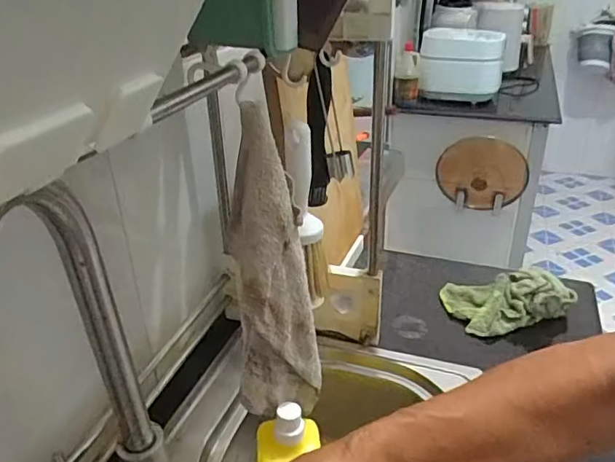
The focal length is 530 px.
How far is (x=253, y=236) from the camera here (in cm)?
48.6

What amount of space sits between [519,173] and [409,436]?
70.95 inches

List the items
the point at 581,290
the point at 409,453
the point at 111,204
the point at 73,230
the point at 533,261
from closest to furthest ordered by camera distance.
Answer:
the point at 409,453
the point at 73,230
the point at 111,204
the point at 581,290
the point at 533,261

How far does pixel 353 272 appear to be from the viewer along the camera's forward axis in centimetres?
74.6

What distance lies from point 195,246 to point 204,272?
44 mm

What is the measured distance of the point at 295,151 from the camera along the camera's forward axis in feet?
1.90

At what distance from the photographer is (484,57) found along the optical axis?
192.6 cm

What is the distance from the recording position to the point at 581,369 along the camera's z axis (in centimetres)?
34.5

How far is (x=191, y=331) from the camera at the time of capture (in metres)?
0.77

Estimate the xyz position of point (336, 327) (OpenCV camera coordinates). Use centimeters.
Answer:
(4.4, 14.6, 79.6)

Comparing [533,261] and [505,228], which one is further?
[533,261]

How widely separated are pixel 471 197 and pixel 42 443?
1.76 m

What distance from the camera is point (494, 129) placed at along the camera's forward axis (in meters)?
1.91

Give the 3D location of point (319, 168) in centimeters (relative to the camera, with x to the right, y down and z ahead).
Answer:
(1.5, -7.7, 65.5)

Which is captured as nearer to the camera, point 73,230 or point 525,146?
point 73,230

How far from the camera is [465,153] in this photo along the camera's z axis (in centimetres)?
193.9

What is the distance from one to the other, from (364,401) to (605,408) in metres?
0.61

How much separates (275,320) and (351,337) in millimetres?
293

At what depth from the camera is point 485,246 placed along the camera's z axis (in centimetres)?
210.9

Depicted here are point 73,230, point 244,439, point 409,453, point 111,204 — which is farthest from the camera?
point 244,439

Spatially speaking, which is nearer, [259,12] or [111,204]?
[259,12]

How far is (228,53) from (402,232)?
5.550 ft

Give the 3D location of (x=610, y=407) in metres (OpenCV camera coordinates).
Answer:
(0.198, 0.115, 0.343)
